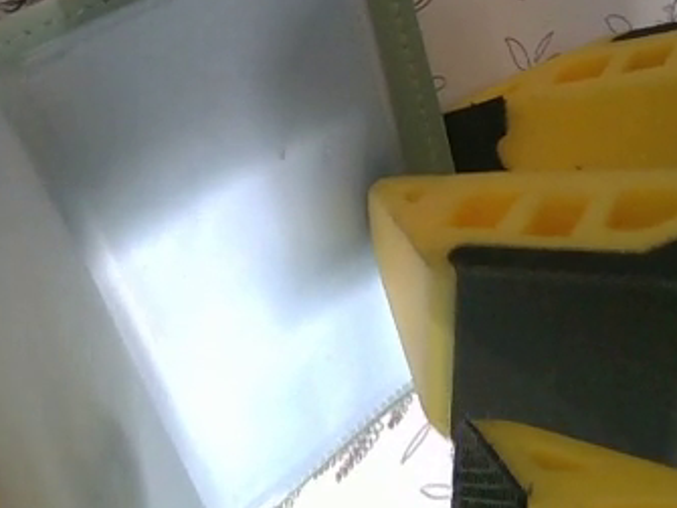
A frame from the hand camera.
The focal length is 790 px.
point (607, 53) or point (374, 506) in front ... point (607, 53)
point (675, 17) or point (671, 61) in front ... point (671, 61)
point (134, 124) or point (310, 160) in front ... point (134, 124)
point (374, 506) / point (671, 61) distance (mm) ... 111
point (211, 292) distance from point (134, 124) (mm) ... 32
depth of point (211, 292) (mm) ... 132
